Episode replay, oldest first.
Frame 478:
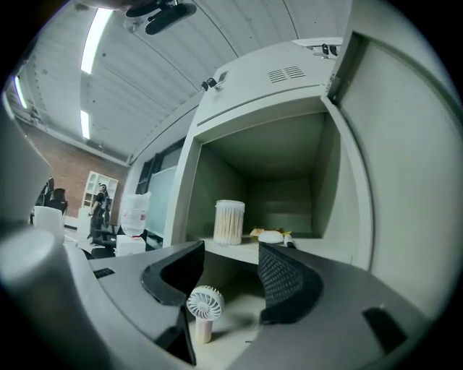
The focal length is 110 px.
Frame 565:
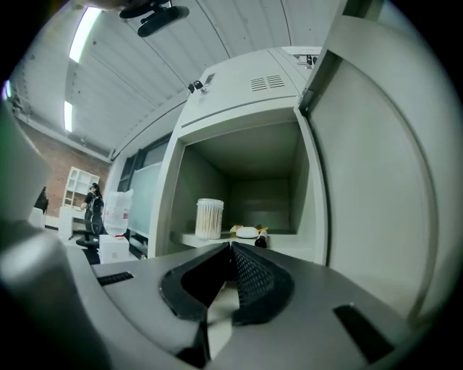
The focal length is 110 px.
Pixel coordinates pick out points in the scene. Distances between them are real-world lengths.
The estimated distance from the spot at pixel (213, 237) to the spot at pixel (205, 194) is eight inches.
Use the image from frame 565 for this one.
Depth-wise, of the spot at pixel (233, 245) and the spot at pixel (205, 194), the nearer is the spot at pixel (233, 245).
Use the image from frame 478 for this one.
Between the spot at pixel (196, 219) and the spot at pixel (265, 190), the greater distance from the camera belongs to the spot at pixel (265, 190).
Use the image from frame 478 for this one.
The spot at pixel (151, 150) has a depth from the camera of ninety-six inches.
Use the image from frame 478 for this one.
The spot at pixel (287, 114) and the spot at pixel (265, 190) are sixteen inches apart.
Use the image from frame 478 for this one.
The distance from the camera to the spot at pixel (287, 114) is six inches.
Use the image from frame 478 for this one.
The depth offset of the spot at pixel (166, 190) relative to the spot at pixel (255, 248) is sixty-six inches.
